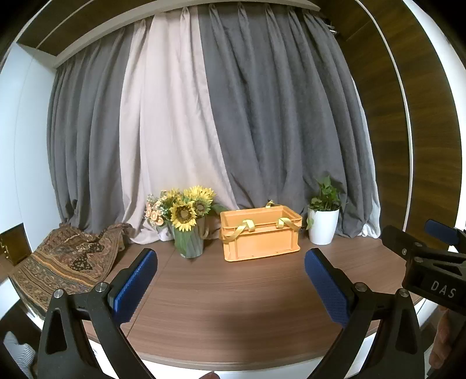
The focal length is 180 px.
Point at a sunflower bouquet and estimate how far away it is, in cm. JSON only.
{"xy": [180, 211], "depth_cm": 56.7}
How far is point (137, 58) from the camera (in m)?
0.601
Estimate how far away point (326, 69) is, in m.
0.567
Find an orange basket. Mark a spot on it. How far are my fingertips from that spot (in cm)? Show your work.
Where the fingertips would meet: at (230, 244), depth ≈ 13.1 cm
Orange basket: at (253, 233), depth ≈ 60.6 cm
Ahead = object depth - fingertip depth = 60.6 - 13.1 = 47.5 cm
Right of the fingertips ≈ 7.7 cm
Down from the fingertips ≈ 8.8 cm
Straight-line distance = √(ahead² + right² + down²) = √(47.5² + 7.7² + 8.8²) = 48.9 cm
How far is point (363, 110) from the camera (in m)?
0.602
